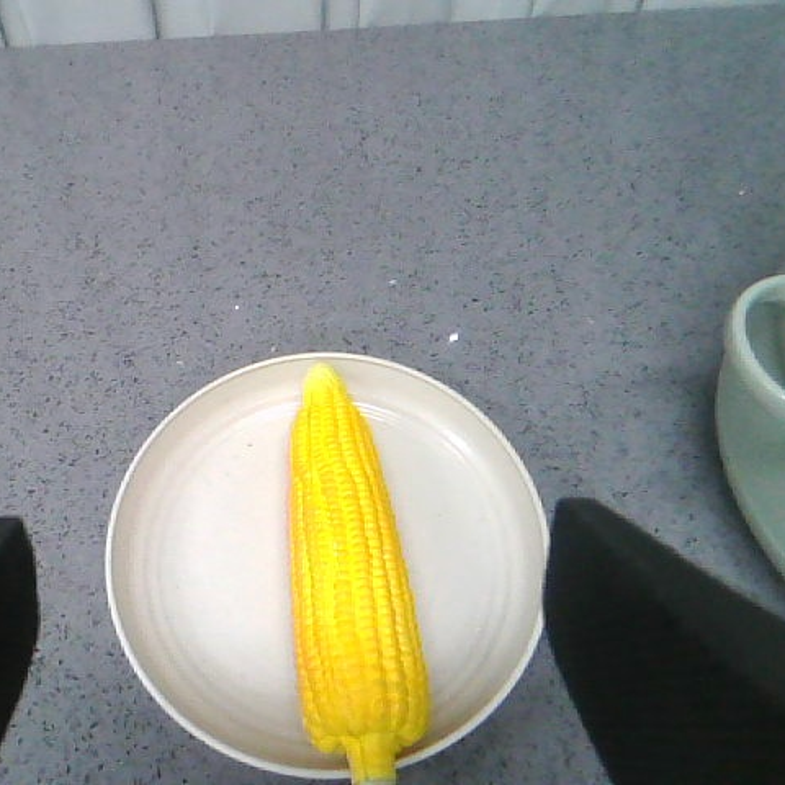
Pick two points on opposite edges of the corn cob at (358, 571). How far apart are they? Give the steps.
Real size: about 4.7 cm
Edges: (291, 580), (404, 565)
Size in the image = sqrt((404 - 291)^2 + (580 - 565)^2) = 114 px
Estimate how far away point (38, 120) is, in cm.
58.6
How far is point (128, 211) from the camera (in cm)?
52.6
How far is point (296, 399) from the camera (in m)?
0.415
